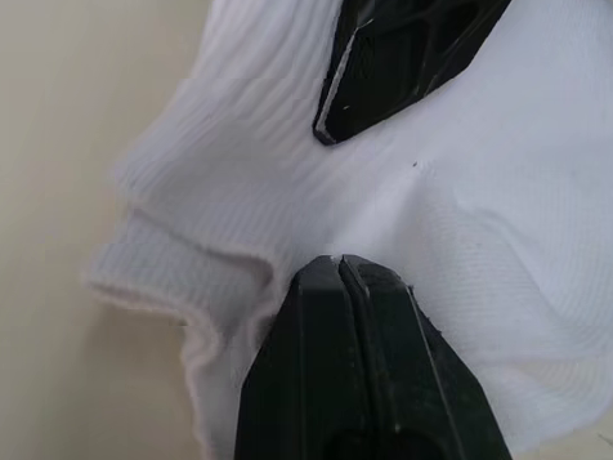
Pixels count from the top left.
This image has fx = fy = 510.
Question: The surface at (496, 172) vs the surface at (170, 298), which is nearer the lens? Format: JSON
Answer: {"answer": "surface at (170, 298)"}

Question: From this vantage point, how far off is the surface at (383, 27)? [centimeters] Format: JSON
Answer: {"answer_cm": 8.7}

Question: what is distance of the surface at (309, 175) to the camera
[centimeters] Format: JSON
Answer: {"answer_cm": 9.6}

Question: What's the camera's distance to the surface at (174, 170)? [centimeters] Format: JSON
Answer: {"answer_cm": 7.8}

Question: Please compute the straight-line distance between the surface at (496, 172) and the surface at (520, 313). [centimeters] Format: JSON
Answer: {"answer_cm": 3.2}

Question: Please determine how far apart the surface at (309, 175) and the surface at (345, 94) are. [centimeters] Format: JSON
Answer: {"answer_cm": 1.6}

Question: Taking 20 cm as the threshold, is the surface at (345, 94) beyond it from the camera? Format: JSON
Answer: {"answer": false}

